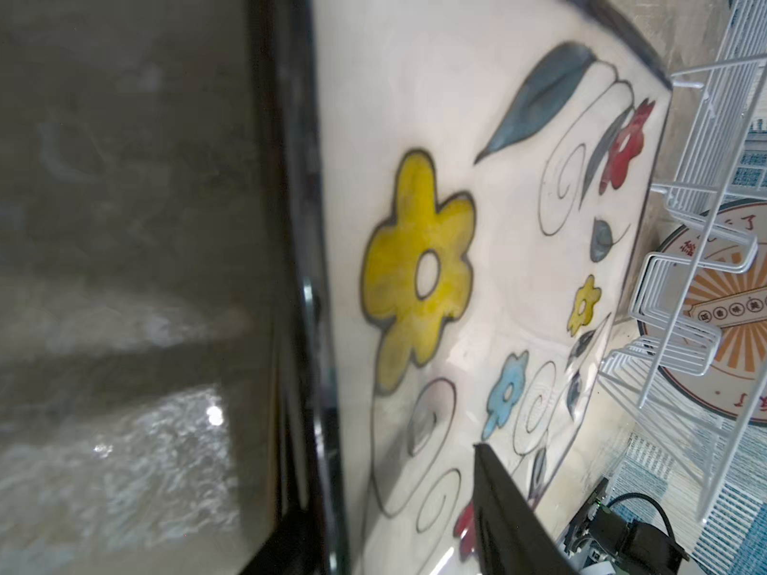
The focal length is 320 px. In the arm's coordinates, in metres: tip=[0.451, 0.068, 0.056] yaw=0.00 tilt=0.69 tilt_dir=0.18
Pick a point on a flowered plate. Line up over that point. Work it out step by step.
Flowered plate: at (493, 109)
Spot straight below the gripper: (392, 448)
Offset right in the image ≈ 0.019 m
Offset up in the image ≈ 0.088 m
Image right, in the arm's axes = (cos(yaw), sin(yaw)) = (cos(0.00), sin(0.00)) = (1.000, 0.000)
Image up, in the arm's axes = (-sin(yaw), cos(yaw)) = (0.000, 1.000)
Move = offset right · image right + offset up · image up = 0.019 · (1.000, 0.000) + 0.088 · (0.000, 1.000) = (0.019, 0.088) m
Goal = tip + move = (0.451, 0.068) + (0.019, 0.088) = (0.470, 0.156) m
Length of the move = √(0.019² + 0.088²) = 0.090 m
Lined up to begin with (within 0.02 m)? 0.090 ≥ 0.02, so no
